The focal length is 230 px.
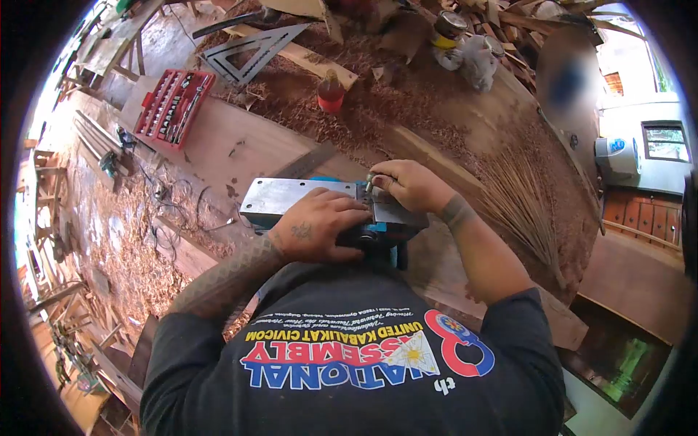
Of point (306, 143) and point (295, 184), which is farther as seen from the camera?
point (306, 143)

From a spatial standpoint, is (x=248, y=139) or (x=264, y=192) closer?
(x=264, y=192)

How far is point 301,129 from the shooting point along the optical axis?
60.1 cm

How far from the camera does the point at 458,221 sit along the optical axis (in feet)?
1.179

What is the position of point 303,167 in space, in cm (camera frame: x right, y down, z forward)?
(-13.4, -14.0, 53.0)

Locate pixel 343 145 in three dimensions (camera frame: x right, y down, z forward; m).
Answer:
(-0.042, -0.225, 0.615)

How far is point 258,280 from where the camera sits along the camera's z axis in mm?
325

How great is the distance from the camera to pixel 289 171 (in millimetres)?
529

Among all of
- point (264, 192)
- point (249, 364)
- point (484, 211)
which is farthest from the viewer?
point (484, 211)

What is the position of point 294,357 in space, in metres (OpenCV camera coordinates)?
(-0.061, 0.128, 0.181)

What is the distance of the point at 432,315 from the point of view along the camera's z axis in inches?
10.06

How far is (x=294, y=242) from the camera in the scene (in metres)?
0.318

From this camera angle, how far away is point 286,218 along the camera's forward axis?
13.31 inches

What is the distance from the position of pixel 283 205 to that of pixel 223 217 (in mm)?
1249

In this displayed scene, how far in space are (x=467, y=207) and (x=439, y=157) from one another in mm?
362

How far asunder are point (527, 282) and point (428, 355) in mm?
252

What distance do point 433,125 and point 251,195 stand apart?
0.583 meters

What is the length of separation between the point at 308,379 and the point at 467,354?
16.2 cm

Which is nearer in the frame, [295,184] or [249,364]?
[249,364]

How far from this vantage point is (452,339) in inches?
8.19

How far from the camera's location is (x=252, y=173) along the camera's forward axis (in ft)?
1.699

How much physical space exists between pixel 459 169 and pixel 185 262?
178.7 centimetres

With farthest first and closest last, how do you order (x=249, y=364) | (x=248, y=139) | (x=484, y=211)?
(x=484, y=211)
(x=248, y=139)
(x=249, y=364)
